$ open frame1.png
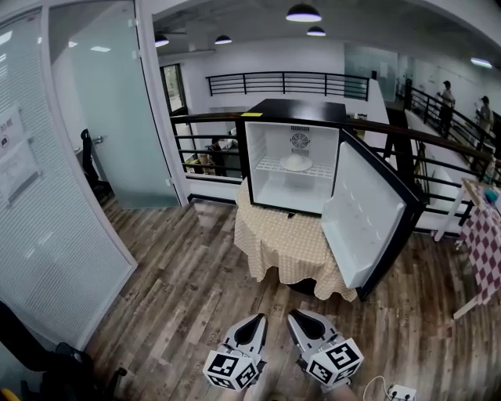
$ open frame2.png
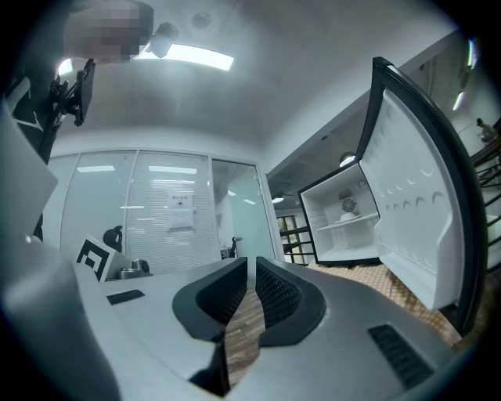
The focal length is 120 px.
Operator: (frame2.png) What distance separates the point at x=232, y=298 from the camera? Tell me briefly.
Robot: 8 cm, roughly.
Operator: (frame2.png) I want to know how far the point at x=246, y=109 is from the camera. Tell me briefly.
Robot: 218 cm, roughly.
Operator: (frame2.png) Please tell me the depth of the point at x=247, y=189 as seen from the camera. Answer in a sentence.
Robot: Its depth is about 211 cm.
